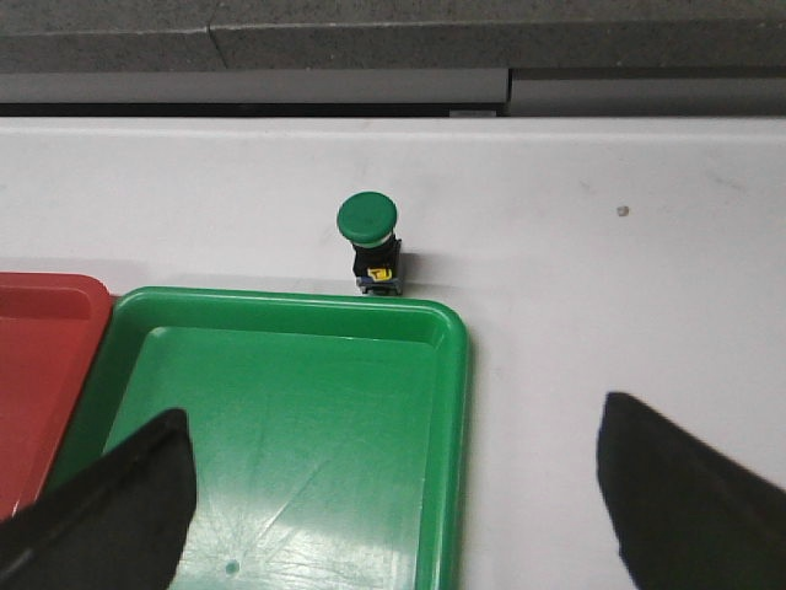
left or right for the red tray @ (53, 314) Left
Which way is the green tray @ (323, 402), left or right of the gripper jaws? Left
Is the green cap less than 44 centimeters from the gripper's fingertips? Write 1 for yes and 0 for no. 1
In the direction the fingers point, how far is the red tray @ (53, 314) ahead of the jaws? 31.3 centimeters
